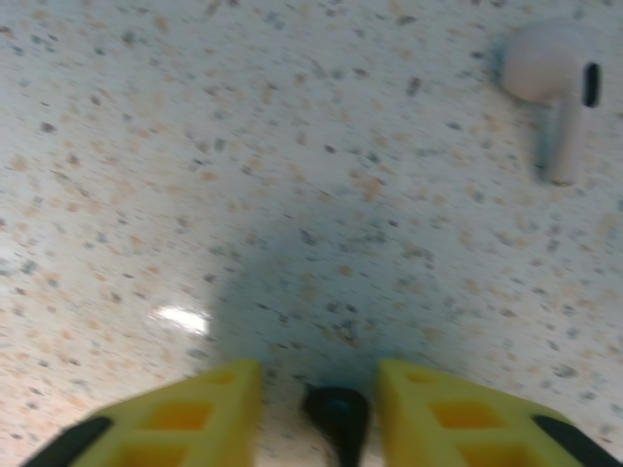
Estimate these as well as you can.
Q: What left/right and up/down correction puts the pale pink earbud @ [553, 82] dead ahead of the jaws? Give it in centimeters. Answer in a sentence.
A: Aiming the tool tip at the pale pink earbud @ [553, 82] without moving forward requires 4.7 centimetres to the right and 6.7 centimetres up.
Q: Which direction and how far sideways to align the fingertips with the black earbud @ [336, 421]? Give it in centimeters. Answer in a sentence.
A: The left/right displacement of the black earbud @ [336, 421] relative to the tool tip is 0.4 centimetres to the right.
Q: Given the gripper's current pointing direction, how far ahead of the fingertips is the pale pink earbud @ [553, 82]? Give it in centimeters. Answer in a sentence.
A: The forward offset of the pale pink earbud @ [553, 82] from the gripper's fingertips along the gripper's axis is 1.3 centimetres.
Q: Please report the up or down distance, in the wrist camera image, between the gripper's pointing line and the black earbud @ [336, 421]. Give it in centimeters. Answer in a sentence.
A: According to the wrist camera, the black earbud @ [336, 421] sits relative to the claw's center line at 0.3 centimetres down.
